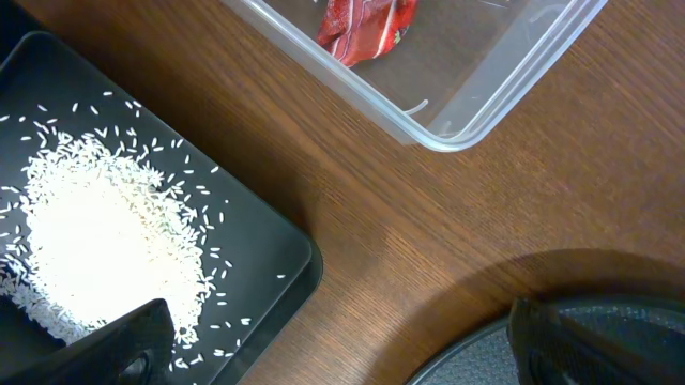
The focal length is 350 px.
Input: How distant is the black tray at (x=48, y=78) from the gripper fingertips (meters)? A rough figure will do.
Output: 0.27
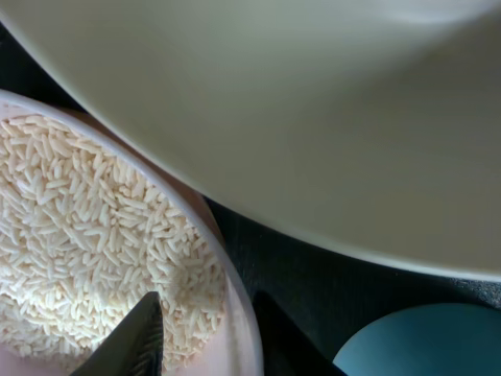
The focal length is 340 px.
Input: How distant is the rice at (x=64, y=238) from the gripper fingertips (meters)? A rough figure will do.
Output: 0.05
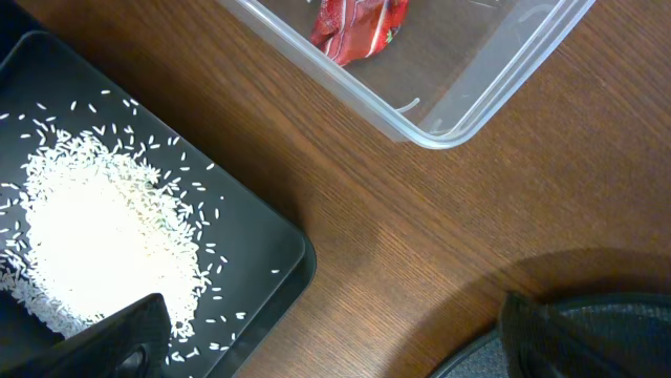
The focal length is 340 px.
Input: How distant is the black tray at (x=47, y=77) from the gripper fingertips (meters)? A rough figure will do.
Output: 0.27
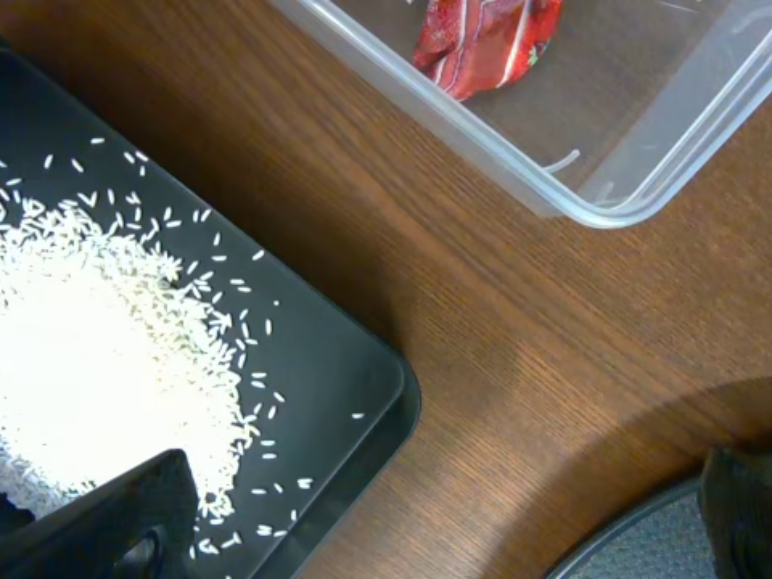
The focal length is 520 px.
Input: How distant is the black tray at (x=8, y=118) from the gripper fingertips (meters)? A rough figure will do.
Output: 0.27
